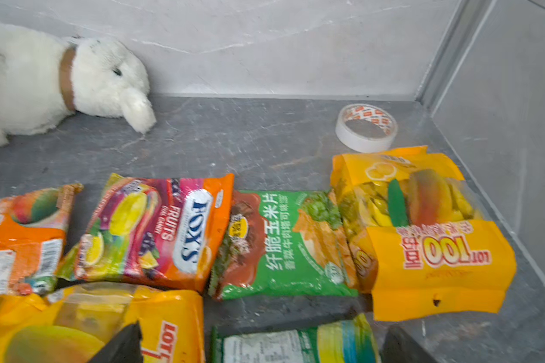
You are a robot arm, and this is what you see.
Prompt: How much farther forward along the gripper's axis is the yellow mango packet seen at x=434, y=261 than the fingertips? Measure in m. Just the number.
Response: 0.132

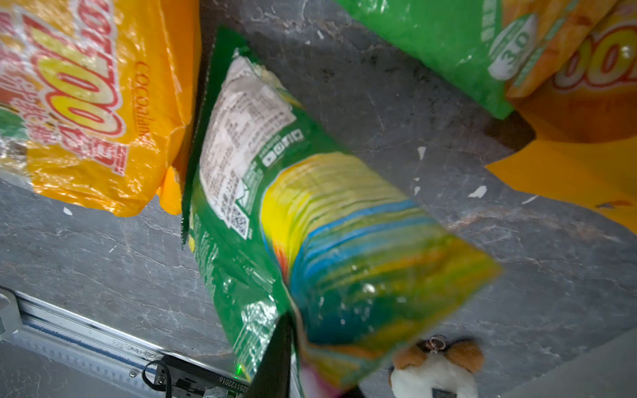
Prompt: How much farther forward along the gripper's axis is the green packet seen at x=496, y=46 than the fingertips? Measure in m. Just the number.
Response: 0.042

